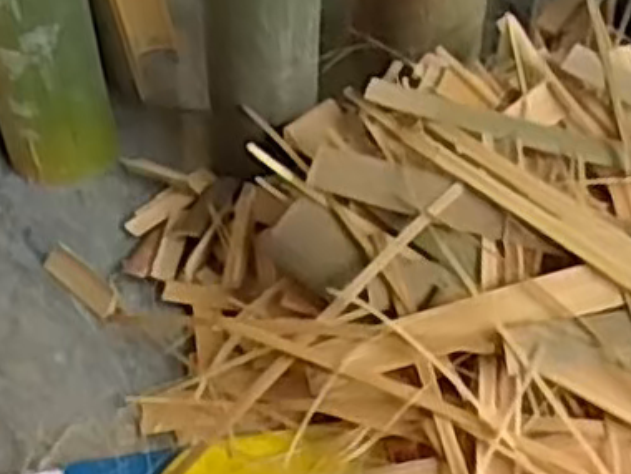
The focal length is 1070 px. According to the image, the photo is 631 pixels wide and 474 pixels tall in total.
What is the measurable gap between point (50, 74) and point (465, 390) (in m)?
0.386

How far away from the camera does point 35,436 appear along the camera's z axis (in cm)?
68.8

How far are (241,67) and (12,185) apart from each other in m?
0.230

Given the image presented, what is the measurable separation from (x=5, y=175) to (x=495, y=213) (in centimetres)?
41.3

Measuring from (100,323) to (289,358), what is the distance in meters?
0.168

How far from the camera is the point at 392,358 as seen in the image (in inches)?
24.98

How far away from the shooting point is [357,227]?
692mm

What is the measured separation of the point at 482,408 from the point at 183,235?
273 millimetres

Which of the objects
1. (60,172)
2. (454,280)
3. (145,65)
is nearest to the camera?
(454,280)

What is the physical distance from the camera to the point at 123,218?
0.822m

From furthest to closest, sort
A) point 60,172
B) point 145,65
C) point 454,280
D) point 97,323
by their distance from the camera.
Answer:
point 145,65 > point 60,172 > point 97,323 > point 454,280

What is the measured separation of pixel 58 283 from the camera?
777mm

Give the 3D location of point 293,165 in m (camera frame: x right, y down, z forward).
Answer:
(-0.015, -0.048, 0.718)

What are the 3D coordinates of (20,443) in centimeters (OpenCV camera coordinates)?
(-19.0, 13.3, 68.3)

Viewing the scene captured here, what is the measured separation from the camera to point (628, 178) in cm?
67.3

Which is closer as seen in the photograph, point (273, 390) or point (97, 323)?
point (273, 390)

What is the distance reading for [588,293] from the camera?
63.3 centimetres

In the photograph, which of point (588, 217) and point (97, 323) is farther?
point (97, 323)

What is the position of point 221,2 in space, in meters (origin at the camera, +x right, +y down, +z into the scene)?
(-0.064, -0.159, 0.724)

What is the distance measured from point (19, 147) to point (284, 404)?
0.331m

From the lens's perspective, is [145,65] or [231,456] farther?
[145,65]

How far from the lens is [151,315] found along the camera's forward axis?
74.9 cm

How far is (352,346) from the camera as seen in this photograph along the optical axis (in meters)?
0.641
